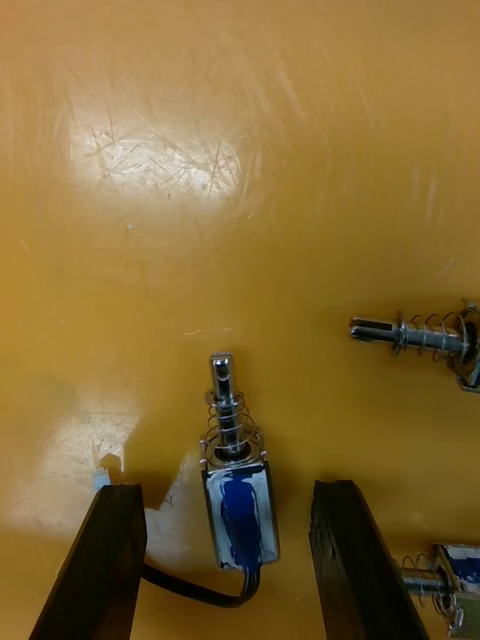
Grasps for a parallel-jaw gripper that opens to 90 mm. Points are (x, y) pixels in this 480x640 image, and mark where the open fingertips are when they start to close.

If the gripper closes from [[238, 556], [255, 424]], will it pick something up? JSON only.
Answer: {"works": false, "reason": "too_narrow"}

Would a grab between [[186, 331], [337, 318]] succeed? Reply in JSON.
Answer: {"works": false, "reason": "slips"}

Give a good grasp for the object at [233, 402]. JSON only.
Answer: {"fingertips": [[170, 492], [323, 489]]}

